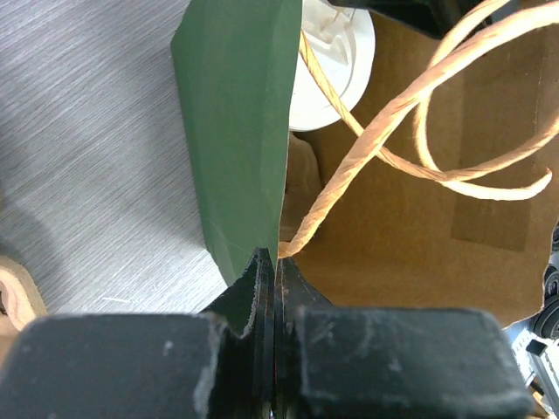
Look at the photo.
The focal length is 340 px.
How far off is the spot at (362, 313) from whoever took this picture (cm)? Depth: 3 cm.
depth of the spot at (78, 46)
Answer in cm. Roughly 30 cm.
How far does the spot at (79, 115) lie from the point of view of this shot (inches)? Looks like 12 in.
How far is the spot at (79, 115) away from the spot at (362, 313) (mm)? It comes to 342 mm.
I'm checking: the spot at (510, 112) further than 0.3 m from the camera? No.
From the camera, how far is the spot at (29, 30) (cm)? Approximately 28 cm.
